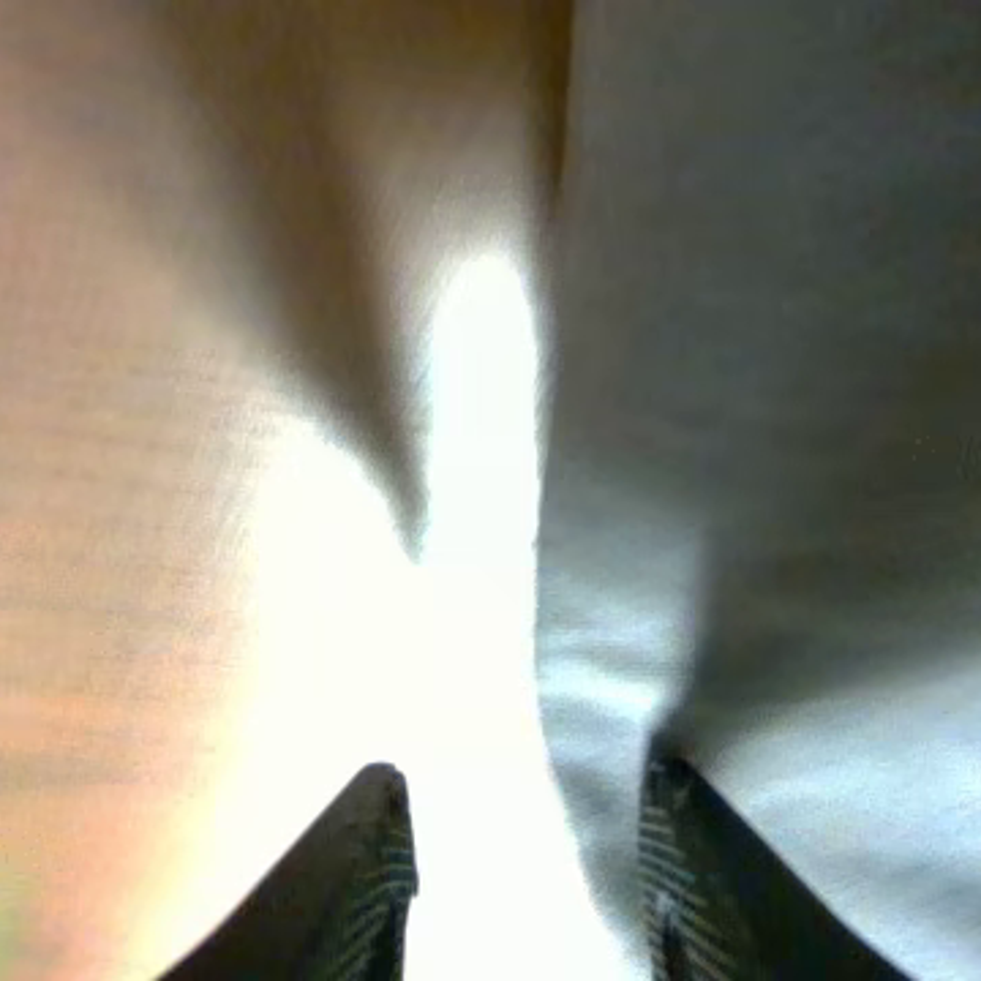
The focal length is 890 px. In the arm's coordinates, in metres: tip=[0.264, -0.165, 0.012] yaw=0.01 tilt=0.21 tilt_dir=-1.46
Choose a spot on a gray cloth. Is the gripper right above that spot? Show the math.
Gray cloth: at (966, 535)
Going straight down, the gripper lands at: (517, 637)
Gap right in the image ≈ 0.050 m
Gap up in the image ≈ 0.020 m
Image right, in the arm's axes = (cos(yaw), sin(yaw)) = (cos(0.01), sin(0.01)) = (1.000, 0.010)
Image up, in the arm's axes = (-sin(yaw), cos(yaw)) = (-0.010, 1.000)
Move = gap right × image right + gap up × image up = 0.050 × (1.000, 0.010) + 0.020 × (-0.010, 1.000) = (0.050, 0.021) m
Goal = tip + move = (0.264, -0.165) + (0.050, 0.021) = (0.314, -0.144) m
Length of the move = √(0.050² + 0.021²) = 0.054 m
Lined up (within 0.02 m)? 0.054 ≥ 0.02, so no
